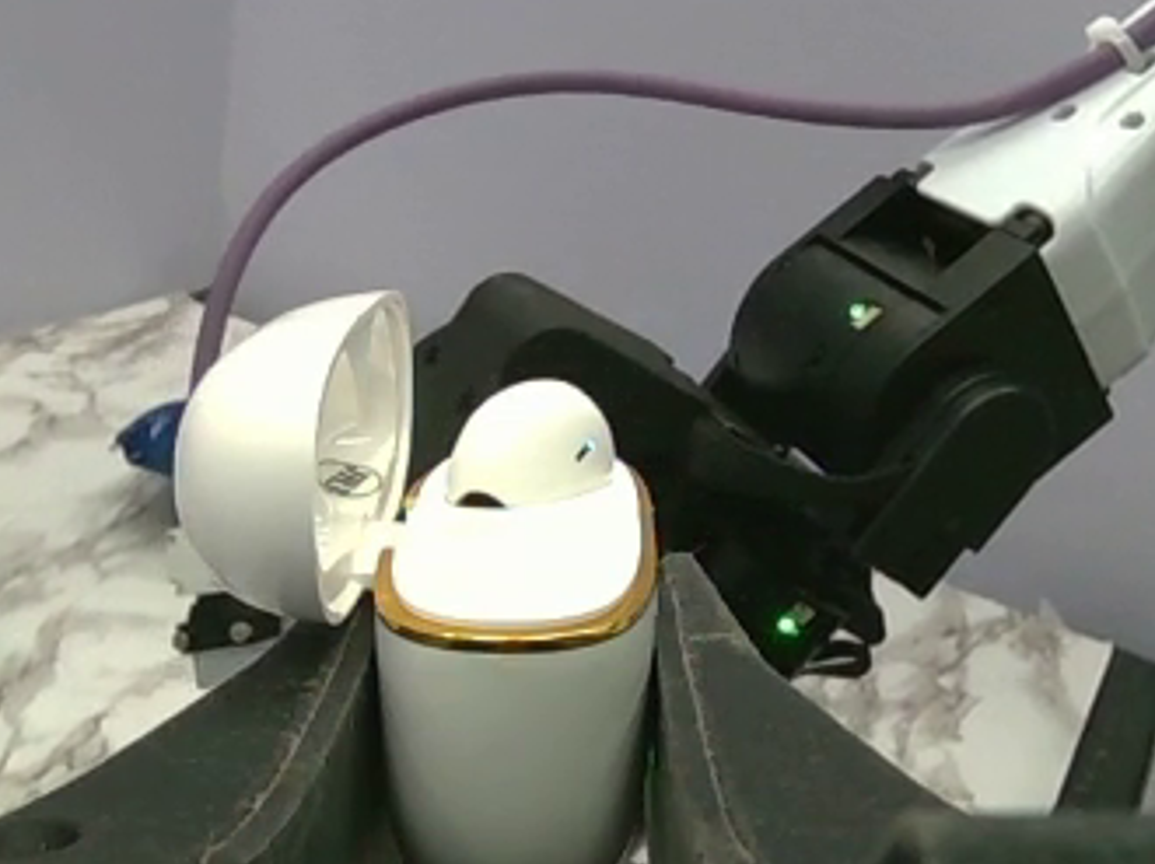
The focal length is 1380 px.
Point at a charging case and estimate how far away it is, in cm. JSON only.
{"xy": [516, 624], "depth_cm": 10.6}
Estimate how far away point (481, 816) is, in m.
0.109
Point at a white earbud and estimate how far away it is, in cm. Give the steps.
Pixel: (537, 438)
Edge pixels: (456, 444), (610, 444)
Size in pixels = 610 - 456 = 154 px
Actual size ≈ 1.5 cm
Distance = focal length · actual size / size in pixels = 1380 · 1.5 / 154 = 13.4 cm
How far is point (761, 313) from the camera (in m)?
0.349
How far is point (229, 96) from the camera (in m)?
1.031
